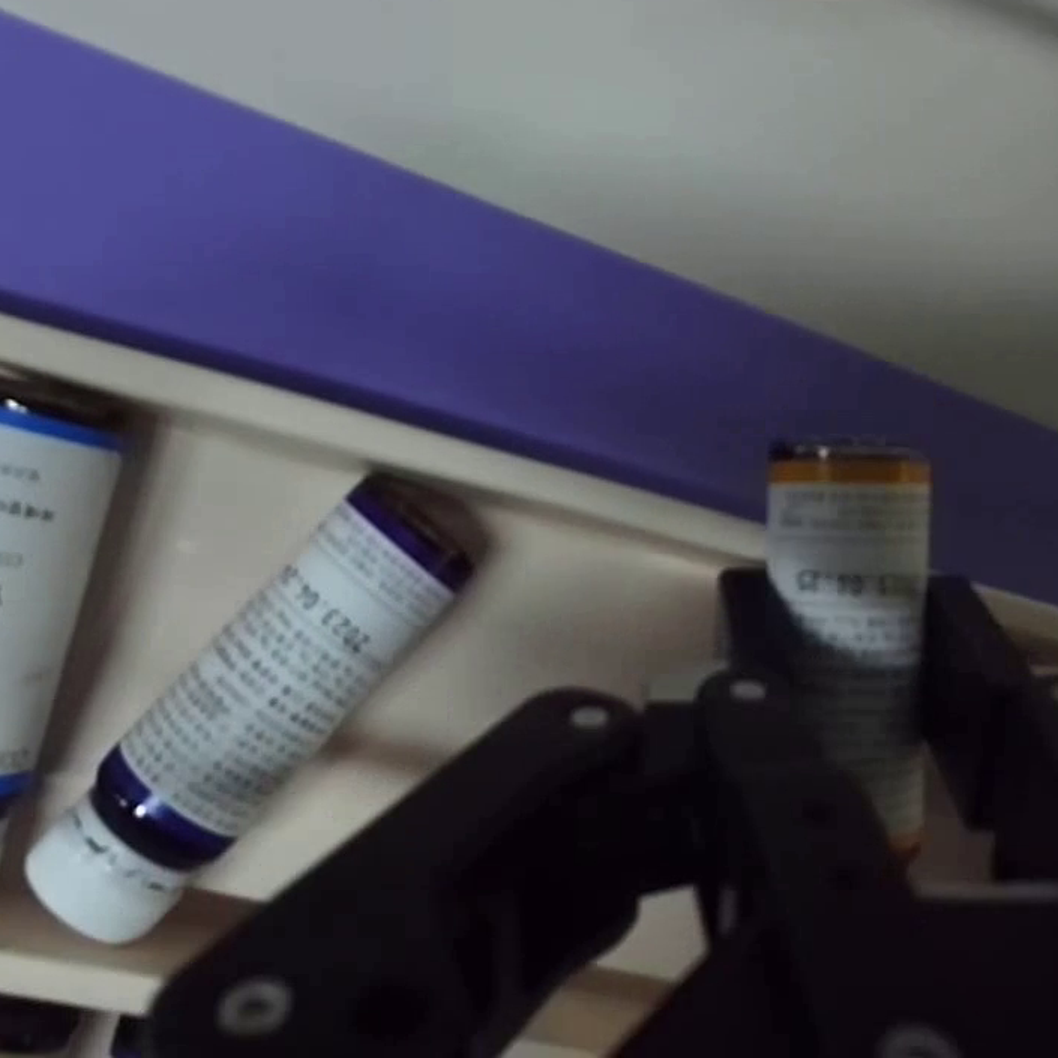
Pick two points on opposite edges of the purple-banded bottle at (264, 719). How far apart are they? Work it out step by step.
True size ≈ 2.3 cm
Edges: (197, 657), (308, 759)
Size in pixels = √((308 − 197)² + (759 − 657)²) = 151 px
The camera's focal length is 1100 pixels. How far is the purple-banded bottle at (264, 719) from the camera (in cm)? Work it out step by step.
Depth = focal length × true size / size in pixels = 1100 × 2.3 / 151 = 16.8 cm
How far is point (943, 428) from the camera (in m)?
0.215
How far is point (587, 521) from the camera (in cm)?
18.4
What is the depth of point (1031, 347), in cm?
21.9
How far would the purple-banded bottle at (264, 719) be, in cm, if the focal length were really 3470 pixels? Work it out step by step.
Depth = focal length × true size / size in pixels = 3470 × 2.3 / 151 = 52.9 cm
